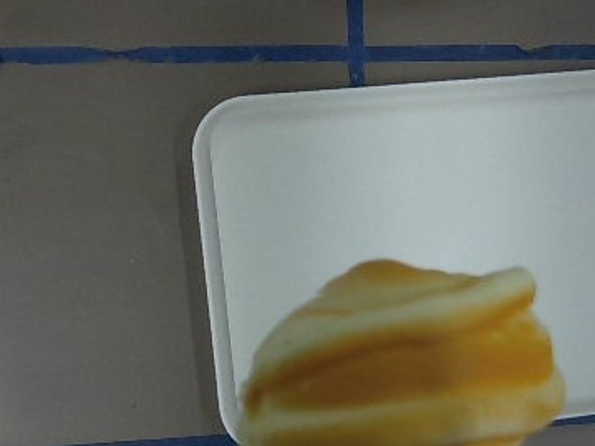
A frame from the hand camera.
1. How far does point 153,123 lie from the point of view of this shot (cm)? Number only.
47.5
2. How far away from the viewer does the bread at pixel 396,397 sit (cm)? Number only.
11.7
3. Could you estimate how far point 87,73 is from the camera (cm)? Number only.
47.2
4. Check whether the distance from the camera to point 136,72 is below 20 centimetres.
no
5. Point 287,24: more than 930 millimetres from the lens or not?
no
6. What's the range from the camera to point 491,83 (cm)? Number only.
48.8
